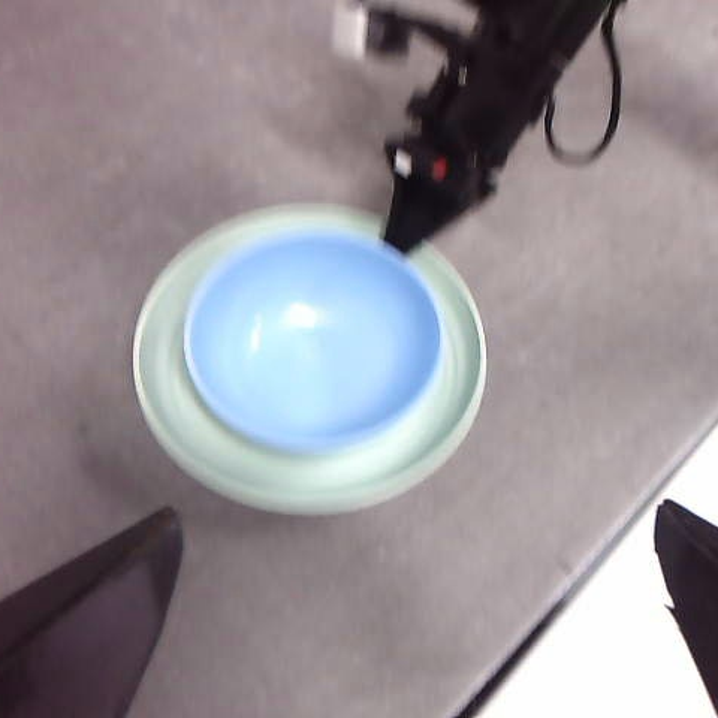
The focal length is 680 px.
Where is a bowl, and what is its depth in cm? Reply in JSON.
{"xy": [313, 337], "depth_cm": 42.6}
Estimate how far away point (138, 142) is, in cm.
51.1
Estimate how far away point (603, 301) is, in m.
0.48
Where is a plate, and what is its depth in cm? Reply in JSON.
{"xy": [202, 450], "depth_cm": 37.1}
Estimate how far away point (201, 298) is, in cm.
39.0
